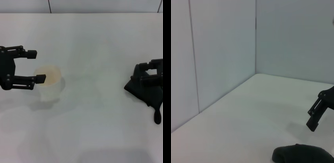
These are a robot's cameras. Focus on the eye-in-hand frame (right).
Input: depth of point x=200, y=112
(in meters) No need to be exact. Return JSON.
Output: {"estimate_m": 0.69}
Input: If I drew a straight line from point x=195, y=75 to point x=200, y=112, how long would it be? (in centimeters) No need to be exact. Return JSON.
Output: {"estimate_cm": 11}
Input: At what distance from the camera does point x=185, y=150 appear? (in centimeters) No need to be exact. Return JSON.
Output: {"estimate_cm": 53}
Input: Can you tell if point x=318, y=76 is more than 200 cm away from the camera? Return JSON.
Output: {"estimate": false}
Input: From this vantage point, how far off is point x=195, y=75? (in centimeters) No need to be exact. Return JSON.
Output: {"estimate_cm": 64}
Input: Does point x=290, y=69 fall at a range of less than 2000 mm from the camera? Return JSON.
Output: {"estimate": true}
